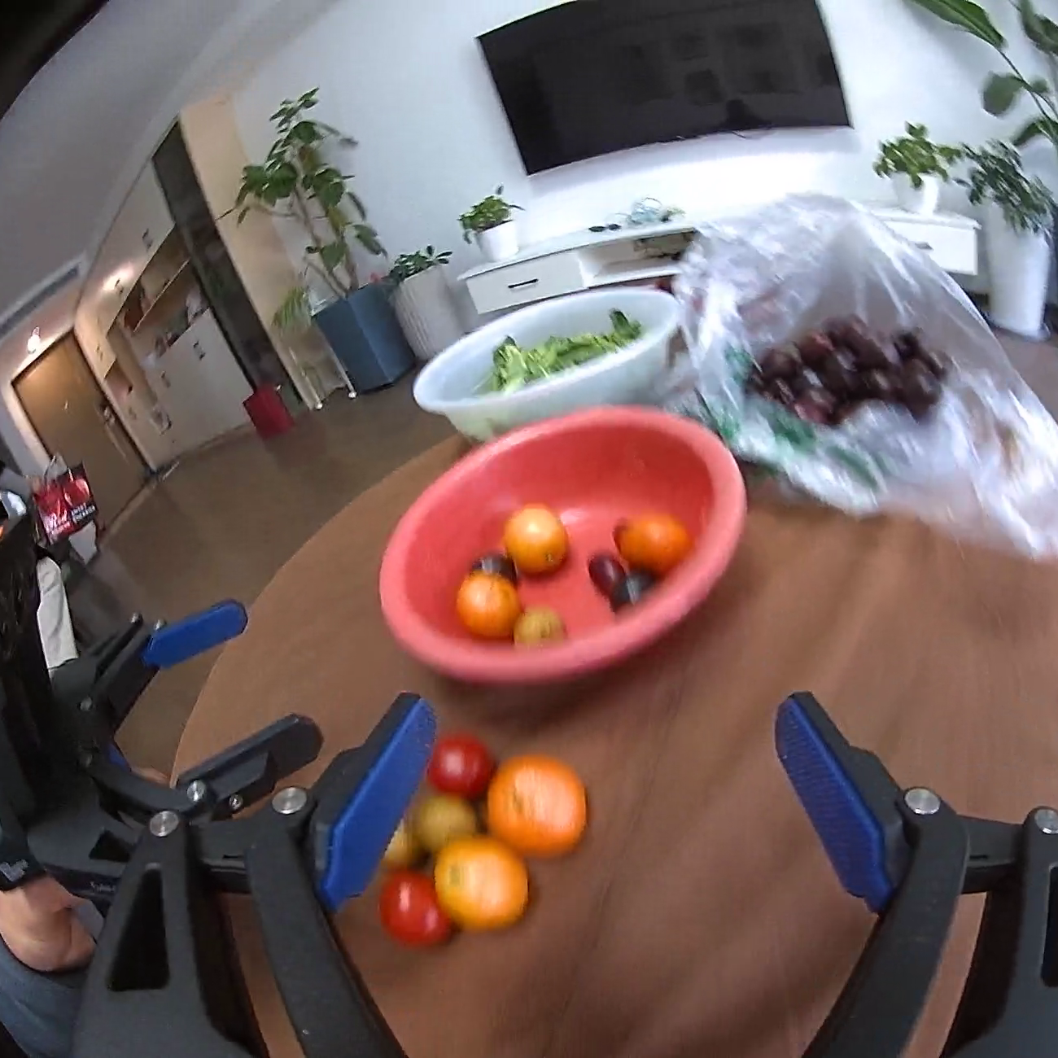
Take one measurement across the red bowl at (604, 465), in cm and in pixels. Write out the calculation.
Physical size ≈ 18.8 cm
Edge pixels: (393, 632), (735, 461)
Size in the image = √((735 - 393)² + (632 - 461)²) = 382 px
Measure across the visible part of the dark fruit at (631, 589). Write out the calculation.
Physical size ≈ 2.5 cm
Edge pixels: (613, 608), (647, 574)
Size in the image = √((647 - 613)² + (608 - 574)²) = 48 px
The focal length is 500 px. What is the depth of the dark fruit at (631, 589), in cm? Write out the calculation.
Depth = focal length · physical size / size in the image = 500 · 2.5 / 48 = 26.0 cm
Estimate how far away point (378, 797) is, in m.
0.079
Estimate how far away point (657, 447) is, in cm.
29.5
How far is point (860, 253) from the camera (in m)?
0.267
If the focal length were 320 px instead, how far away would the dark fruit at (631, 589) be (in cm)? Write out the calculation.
Depth = focal length · physical size / size in the image = 320 · 2.5 / 48 = 16.7 cm
